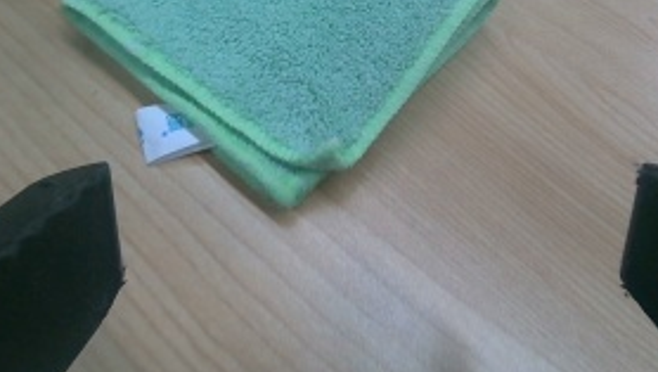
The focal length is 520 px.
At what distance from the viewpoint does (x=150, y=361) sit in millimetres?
148

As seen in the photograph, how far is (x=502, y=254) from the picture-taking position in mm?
164

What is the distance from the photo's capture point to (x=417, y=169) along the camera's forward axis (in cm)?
17.7

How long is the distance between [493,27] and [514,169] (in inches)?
2.58

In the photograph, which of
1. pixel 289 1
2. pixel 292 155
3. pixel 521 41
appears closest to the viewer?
pixel 292 155

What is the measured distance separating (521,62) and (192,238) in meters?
0.14

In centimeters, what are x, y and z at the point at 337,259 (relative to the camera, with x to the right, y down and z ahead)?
(0.3, 2.3, 16.2)

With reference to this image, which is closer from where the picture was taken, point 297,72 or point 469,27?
point 297,72

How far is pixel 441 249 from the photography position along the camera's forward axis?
0.17 meters

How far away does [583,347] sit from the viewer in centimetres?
15.3

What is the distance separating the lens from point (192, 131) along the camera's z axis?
6.76 inches

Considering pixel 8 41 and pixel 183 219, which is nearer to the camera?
pixel 183 219

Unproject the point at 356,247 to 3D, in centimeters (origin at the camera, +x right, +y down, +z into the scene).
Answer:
(0.9, 1.9, 16.4)

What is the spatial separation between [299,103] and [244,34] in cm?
3.3

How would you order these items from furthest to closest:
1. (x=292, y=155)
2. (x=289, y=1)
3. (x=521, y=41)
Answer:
(x=521, y=41) > (x=289, y=1) > (x=292, y=155)

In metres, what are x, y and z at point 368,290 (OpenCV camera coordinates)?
(0.012, 0.031, 0.158)

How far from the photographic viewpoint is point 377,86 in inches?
6.54

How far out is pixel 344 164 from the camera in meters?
0.16

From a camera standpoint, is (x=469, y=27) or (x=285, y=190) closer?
(x=285, y=190)

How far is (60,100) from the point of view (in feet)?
0.61

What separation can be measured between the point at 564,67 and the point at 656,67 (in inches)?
1.45

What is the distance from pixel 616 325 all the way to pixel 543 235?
0.106ft

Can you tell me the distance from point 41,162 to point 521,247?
16.3 centimetres
